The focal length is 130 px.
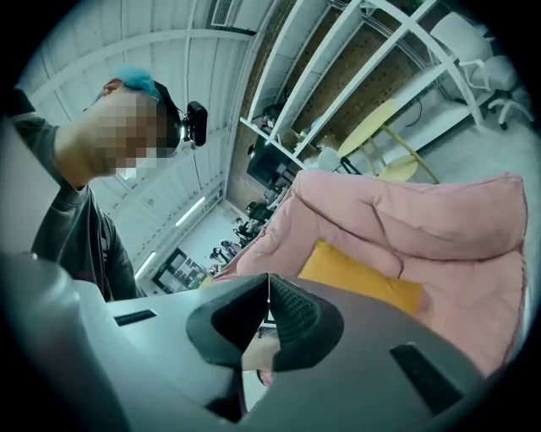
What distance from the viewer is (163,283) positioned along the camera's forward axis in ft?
13.038

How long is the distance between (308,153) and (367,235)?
6.759 ft

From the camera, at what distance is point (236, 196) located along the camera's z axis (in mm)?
5287

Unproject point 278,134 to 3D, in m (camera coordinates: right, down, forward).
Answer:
(0.110, -1.224, 1.773)

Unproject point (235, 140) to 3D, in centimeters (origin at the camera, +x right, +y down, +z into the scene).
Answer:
(-92.4, -189.9, 295.6)

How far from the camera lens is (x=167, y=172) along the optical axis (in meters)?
1.947

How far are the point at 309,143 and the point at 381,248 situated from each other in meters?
2.127

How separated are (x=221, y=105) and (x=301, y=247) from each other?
3.115 meters

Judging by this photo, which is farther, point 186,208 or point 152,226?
point 186,208

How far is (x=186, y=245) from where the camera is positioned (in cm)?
469.8

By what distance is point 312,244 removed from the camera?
431 millimetres

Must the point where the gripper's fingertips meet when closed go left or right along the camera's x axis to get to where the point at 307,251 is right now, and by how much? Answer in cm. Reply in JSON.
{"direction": "right", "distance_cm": 13.2}

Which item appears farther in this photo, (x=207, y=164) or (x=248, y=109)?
(x=207, y=164)

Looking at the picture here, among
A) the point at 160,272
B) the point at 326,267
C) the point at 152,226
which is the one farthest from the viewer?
the point at 160,272

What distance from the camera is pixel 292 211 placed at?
480 mm

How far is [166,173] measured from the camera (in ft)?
6.391

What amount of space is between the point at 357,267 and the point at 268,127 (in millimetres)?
1932

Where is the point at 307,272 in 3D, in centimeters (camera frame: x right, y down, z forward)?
(10.6, 17.5, 35.1)

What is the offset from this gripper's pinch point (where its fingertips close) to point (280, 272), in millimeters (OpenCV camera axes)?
(37, 142, 299)

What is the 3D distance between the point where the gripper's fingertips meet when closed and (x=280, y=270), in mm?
333

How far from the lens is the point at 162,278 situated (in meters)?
4.005

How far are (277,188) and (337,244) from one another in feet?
9.381

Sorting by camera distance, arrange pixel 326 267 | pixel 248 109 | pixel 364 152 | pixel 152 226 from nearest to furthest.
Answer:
pixel 326 267 < pixel 364 152 < pixel 248 109 < pixel 152 226

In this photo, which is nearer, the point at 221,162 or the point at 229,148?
the point at 229,148

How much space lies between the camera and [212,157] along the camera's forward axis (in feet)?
10.882

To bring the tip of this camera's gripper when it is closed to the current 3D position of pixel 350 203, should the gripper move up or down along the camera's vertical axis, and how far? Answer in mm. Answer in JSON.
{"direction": "up", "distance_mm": 87}

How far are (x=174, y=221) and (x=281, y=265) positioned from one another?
14.270ft
